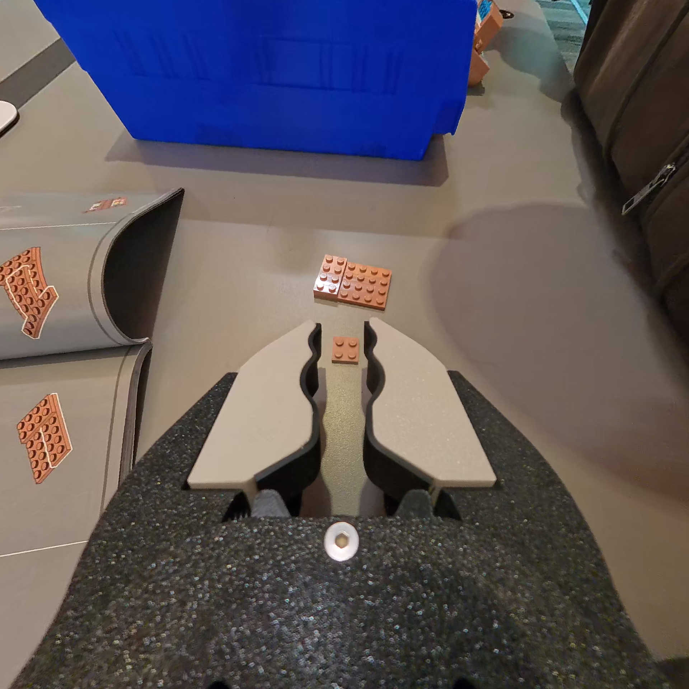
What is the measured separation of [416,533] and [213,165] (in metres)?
0.306

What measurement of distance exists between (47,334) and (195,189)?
0.159 meters

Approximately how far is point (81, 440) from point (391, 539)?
0.537 feet

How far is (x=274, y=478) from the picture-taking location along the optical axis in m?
0.066

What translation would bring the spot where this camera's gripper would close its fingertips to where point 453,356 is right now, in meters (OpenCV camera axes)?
(0.068, 0.017, 0.034)

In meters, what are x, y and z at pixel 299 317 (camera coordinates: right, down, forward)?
(-0.029, -0.018, 0.188)

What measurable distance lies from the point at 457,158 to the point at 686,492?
285 mm

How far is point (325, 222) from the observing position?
227 mm

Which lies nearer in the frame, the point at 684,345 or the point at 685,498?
the point at 685,498

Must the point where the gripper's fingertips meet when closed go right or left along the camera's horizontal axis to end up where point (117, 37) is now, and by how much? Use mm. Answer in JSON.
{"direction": "left", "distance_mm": 153}

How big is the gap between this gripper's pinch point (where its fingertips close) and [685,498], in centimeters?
19.5

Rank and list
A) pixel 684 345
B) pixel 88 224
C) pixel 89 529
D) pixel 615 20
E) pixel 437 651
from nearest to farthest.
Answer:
pixel 437 651
pixel 89 529
pixel 88 224
pixel 684 345
pixel 615 20

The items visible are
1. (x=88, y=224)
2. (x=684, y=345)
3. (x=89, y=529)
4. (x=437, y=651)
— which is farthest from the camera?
(x=684, y=345)

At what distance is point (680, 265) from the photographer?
18.1 centimetres

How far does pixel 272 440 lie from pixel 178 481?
0.021 m

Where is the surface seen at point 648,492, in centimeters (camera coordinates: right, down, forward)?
(15.5, 7.6, 14.7)

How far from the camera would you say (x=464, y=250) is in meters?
0.218

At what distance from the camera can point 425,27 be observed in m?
0.178

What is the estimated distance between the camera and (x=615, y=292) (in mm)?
205

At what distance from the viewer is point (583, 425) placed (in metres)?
0.162

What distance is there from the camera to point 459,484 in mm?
63

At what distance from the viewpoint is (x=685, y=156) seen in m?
0.180

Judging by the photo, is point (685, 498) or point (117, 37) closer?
point (685, 498)

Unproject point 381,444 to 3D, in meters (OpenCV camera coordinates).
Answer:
(0.009, 0.024, 0.071)

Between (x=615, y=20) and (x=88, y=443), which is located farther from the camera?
(x=615, y=20)

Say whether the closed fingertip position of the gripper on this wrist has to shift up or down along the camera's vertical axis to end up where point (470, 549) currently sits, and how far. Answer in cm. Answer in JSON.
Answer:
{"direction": "down", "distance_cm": 4.4}

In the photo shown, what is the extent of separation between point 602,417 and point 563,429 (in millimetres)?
26
